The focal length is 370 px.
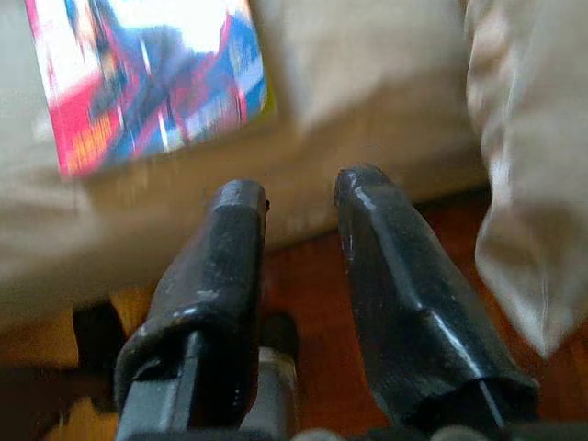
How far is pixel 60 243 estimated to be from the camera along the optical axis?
0.255 metres

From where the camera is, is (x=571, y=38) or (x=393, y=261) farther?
(x=571, y=38)

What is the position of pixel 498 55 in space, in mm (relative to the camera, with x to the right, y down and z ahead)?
(97, -75, 169)

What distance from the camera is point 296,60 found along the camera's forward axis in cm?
23.1

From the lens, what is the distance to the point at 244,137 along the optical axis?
0.236 meters

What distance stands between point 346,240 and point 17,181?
0.242 metres

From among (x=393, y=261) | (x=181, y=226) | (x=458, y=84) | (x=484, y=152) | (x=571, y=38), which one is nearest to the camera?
(x=393, y=261)

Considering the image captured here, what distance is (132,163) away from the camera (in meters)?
0.234

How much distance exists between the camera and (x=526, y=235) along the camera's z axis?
0.191 meters

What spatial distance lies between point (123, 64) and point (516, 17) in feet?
0.713

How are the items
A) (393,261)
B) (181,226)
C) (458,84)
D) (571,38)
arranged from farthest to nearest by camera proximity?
(181,226) > (458,84) > (571,38) > (393,261)

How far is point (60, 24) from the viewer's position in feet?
0.775

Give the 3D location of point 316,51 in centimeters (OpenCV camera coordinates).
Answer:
(1.6, -10.3, 22.9)

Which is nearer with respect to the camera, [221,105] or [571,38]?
[571,38]

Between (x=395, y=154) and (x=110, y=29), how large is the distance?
0.203m

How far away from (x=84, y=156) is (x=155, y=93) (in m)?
0.060

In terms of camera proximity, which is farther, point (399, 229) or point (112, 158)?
point (112, 158)

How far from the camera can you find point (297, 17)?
23.0cm

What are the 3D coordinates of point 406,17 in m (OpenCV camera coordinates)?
(0.070, -0.120, 0.220)

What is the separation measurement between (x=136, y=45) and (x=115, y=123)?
5.2 cm

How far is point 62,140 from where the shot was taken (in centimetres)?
23.3

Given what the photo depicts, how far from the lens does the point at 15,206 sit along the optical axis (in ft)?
0.790

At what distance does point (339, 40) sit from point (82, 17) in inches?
6.51
